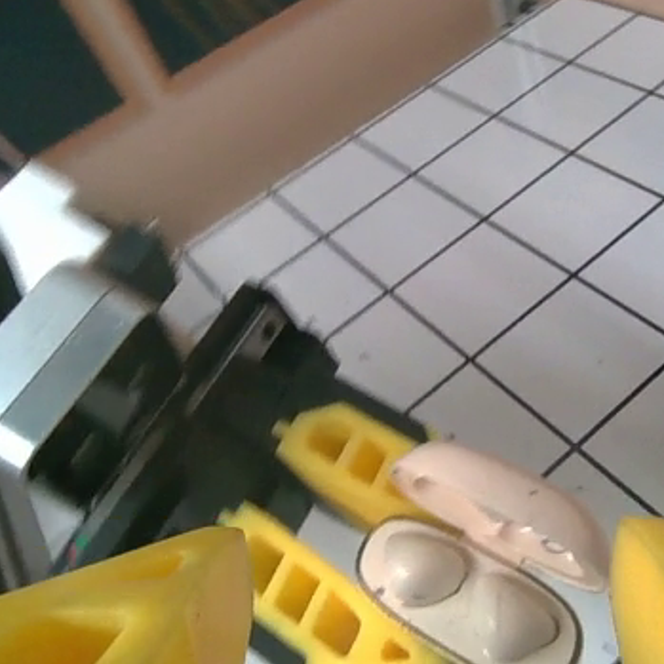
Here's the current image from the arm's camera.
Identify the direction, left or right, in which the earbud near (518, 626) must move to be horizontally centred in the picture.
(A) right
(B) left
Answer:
B
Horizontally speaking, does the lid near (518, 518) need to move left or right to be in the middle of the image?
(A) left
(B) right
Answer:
A
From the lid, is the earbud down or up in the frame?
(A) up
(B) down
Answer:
B
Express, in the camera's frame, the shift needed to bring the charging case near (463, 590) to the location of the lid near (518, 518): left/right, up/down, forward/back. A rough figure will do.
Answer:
Right: 1cm, up: 2cm, back: 1cm
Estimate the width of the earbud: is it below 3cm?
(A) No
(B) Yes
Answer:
B
